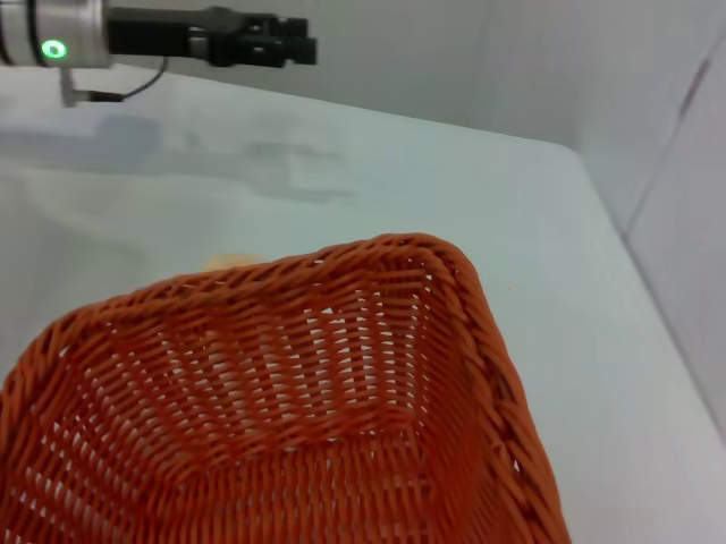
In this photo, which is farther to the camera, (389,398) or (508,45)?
(508,45)

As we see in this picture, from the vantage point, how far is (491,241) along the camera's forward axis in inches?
24.50

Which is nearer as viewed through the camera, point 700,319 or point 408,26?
point 700,319

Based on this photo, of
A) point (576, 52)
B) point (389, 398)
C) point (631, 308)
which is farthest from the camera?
point (576, 52)

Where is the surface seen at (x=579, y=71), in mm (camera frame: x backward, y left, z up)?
(-782, -235, 228)

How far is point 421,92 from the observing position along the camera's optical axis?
96.5cm

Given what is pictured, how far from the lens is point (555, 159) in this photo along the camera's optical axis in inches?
30.98

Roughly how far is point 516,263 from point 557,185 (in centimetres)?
17.7

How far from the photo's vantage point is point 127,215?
56.5cm

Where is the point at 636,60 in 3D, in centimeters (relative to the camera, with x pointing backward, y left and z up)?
(-64.8, -24.9, 19.9)

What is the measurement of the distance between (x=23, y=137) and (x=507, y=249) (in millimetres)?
450

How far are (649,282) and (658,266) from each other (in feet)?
0.067

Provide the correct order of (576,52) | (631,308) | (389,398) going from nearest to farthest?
(389,398) → (631,308) → (576,52)

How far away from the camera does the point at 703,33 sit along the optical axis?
1.772ft

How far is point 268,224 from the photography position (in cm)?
59.2

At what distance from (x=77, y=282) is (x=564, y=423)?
0.350 meters

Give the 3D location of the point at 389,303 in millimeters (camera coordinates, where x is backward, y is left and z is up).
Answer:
(-381, -11, -16)

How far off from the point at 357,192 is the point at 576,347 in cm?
25.7

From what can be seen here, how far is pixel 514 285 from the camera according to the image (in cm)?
57.3

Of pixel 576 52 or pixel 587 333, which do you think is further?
pixel 576 52

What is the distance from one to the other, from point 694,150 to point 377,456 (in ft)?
1.111

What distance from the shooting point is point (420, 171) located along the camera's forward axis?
2.341 ft

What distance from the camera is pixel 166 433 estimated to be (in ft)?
1.230
